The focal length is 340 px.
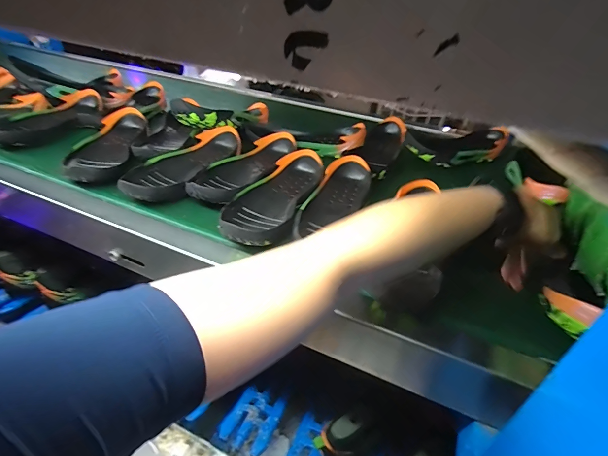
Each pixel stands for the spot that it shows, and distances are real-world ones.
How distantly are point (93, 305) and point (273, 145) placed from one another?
490mm

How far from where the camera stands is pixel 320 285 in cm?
23.5

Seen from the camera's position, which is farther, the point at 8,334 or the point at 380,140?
the point at 380,140

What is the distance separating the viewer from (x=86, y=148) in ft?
1.927

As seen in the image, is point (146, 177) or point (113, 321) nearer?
point (113, 321)

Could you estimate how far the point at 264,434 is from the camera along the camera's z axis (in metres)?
0.661

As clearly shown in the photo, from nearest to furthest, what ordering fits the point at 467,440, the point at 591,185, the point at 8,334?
the point at 591,185 → the point at 8,334 → the point at 467,440

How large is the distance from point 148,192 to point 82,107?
41.4cm

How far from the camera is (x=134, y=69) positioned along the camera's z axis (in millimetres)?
1100

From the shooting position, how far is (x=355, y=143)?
0.690 metres

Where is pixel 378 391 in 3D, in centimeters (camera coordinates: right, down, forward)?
(12.7, 27.7, 58.3)

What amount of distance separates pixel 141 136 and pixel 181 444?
21.77 inches

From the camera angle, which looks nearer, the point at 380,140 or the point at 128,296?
the point at 128,296

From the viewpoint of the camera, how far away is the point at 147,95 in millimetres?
836

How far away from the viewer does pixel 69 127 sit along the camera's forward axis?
2.189ft

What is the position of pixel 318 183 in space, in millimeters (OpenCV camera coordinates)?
(23, -70, 543)

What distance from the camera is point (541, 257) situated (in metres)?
0.407

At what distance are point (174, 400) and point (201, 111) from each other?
53.4cm

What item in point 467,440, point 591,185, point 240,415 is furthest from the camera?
point 240,415

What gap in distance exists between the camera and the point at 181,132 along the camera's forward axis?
709mm

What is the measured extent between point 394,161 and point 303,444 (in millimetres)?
567

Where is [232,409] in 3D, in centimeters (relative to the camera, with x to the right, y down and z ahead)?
(-14.4, 36.4, 69.0)

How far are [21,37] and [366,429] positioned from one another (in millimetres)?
1548
